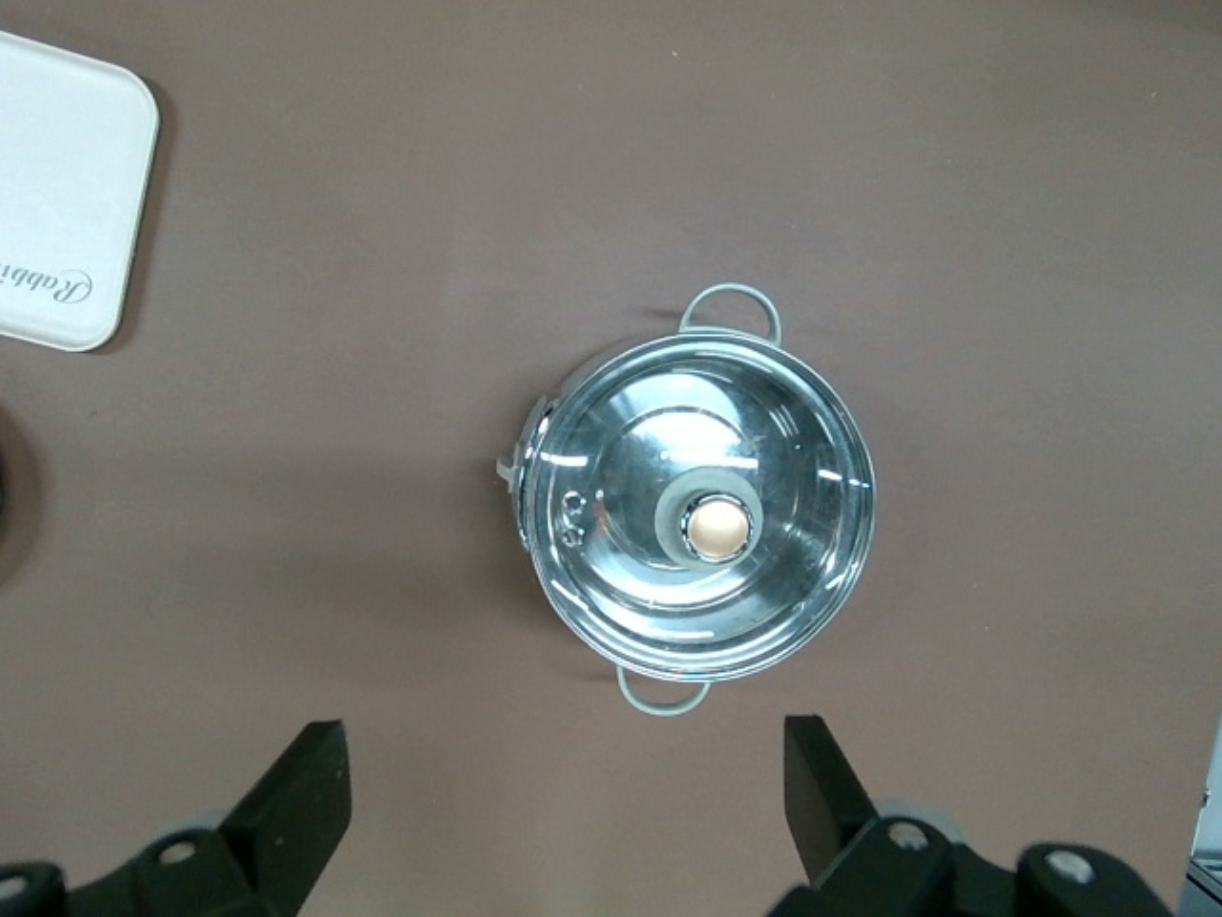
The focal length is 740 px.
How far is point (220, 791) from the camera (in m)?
0.637
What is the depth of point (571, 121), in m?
0.592
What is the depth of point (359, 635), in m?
0.629
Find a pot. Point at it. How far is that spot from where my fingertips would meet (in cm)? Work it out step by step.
Where the fingertips would meet: at (567, 730), depth ≈ 16.4 cm
Pot: at (694, 476), depth ≈ 47.1 cm
Forward = object depth - fingertip depth = 47.1 - 16.4 = 30.7 cm
Right of the fingertips ≈ 6.0 cm
Down from the fingertips ≈ -5.0 cm
Total distance = sqrt(forward^2 + right^2 + down^2) = sqrt(30.7^2 + 6.0^2 + (-5.0)^2) = 31.7 cm
